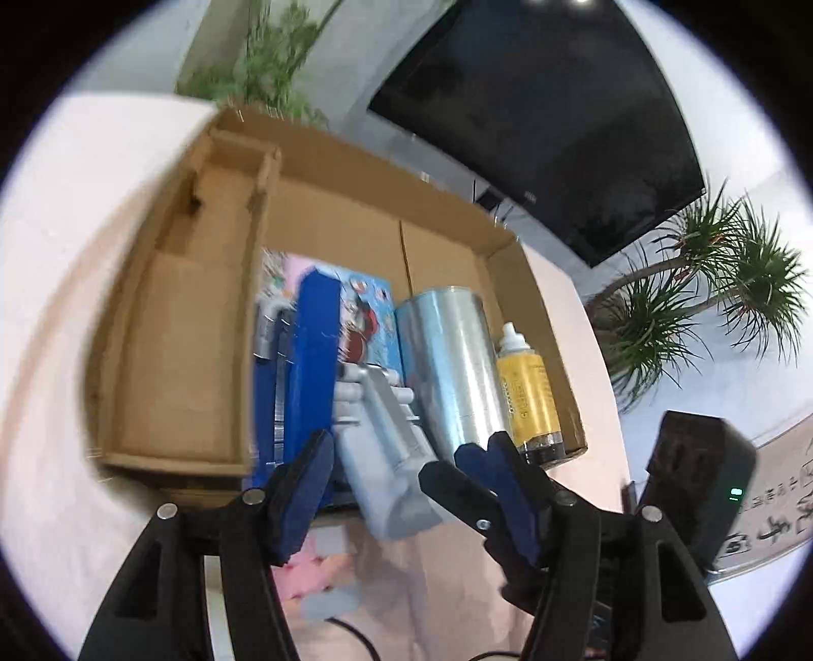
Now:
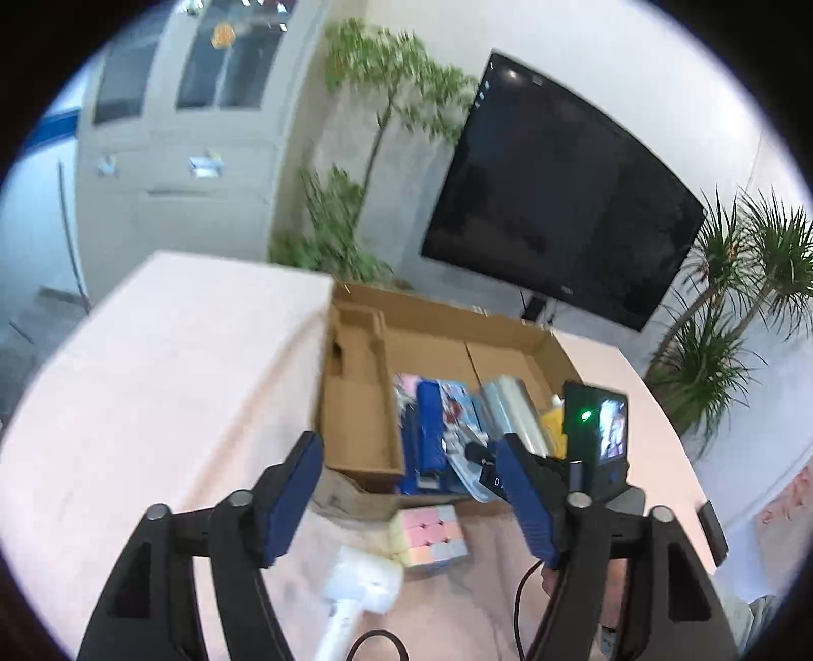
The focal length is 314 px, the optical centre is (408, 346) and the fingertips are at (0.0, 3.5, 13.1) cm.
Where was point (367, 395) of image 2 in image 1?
[217, 287]
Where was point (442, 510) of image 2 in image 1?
[322, 536]
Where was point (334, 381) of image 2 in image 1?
[165, 260]
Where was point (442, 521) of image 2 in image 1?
[322, 557]
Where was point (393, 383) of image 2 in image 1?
[264, 267]
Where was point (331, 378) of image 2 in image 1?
[160, 252]
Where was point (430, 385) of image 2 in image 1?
[325, 279]
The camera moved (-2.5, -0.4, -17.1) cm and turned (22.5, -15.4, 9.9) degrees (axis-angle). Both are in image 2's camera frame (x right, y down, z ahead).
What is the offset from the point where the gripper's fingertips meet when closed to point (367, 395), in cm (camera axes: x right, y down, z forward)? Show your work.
Same point in image 1: (217, 287)
Lens distortion: too large to triangulate
Estimated depth ≈ 36.7 cm
Right of the camera = (x - centre x) · depth / focal length = (367 - 408) · 36.7 / 314 = -4.8 cm
Down from the camera = (y - centre y) · depth / focal length = (395 - 346) · 36.7 / 314 = 5.7 cm
Offset = (right, down, depth) - fingertips = (-4.8, 5.7, 36.7) - (0.0, 3.5, 13.1) = (-4.8, 2.2, 23.6) cm
Between the fingers? no
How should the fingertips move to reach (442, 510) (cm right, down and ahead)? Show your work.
Same point in image 1: (322, 536)
Lens distortion: significant, but it mostly cancels in the depth
Corrected for the turn = (322, 536) rotated by (-22.5, 15.4, -9.9) degrees = (452, 773)
Shift in y = 773 - 510 = 263 px
Pixels from centre = 773 - 346 = 427 px
Depth = (focal length · move down - pixels from centre · move ahead) / shift = (314 · (-0.4) - 427 · (-17.1)) / 263 = (-125.6 - (-7301.7)) / 263 = 7176.1 / 263 = 27.3 cm
Right of the camera ≈ 3.3 cm
Down from the camera ≈ 15.9 cm
Offset = (right, down, depth) - fingertips = (3.3, 15.9, 27.3) - (0.0, 3.5, 13.1) = (3.3, 12.4, 14.2) cm
Between the fingers? no
